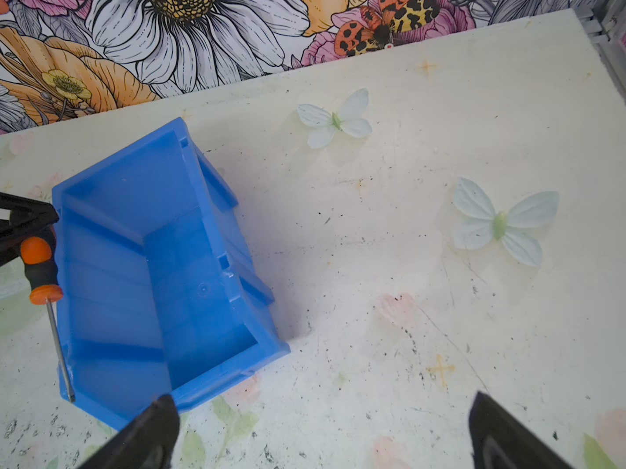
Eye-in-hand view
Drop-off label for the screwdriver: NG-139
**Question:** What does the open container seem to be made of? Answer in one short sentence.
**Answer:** It seems to be made of plastic.

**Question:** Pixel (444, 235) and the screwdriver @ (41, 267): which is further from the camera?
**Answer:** My answer is pixel (444, 235).

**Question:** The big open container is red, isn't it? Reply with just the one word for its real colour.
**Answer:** Blue

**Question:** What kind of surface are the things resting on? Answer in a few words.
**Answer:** A worn, pale tabletop with faded prints

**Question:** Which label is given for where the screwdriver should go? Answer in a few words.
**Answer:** NG-139

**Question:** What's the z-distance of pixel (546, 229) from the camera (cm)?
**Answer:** 29.9 centimetres, roughly.

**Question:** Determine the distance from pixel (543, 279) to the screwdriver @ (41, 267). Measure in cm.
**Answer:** Just about 43.6 centimetres.

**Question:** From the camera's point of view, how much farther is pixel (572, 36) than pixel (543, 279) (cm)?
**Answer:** About 9.9 centimetres.

